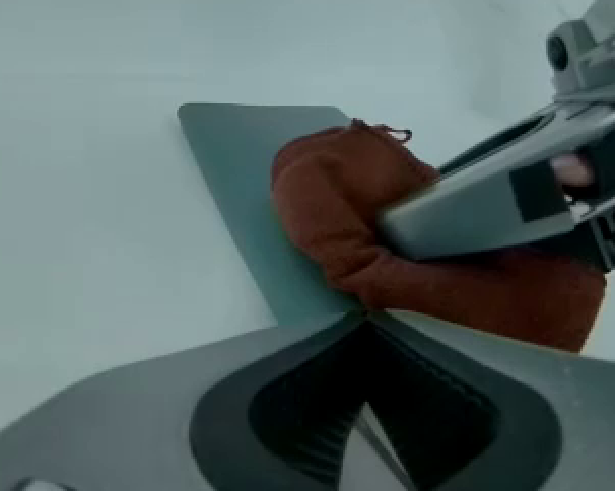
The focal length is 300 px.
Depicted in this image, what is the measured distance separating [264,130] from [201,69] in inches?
5.14

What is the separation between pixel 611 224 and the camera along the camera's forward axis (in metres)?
0.09

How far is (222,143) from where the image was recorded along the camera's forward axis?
195mm

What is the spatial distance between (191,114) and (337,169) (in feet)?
0.44

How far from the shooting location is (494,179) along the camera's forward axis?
8.4 centimetres

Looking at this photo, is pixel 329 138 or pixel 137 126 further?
pixel 137 126

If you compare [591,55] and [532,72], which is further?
[532,72]

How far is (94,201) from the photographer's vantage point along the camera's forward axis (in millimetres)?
151

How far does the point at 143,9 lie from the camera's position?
0.21 m

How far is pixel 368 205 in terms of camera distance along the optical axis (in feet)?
0.42

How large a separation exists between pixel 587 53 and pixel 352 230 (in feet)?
0.40

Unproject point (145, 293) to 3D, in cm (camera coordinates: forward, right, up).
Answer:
(13.8, -7.2, -2.3)

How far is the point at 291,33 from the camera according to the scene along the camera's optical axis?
28.0 centimetres

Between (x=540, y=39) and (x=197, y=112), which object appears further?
(x=540, y=39)

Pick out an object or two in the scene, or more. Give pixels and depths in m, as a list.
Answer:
- notebook [238, 181]: 0.181 m

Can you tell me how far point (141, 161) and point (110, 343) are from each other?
0.11 metres

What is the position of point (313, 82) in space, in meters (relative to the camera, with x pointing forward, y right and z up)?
(0.338, 0.002, 0.196)

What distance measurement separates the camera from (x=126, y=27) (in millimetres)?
213
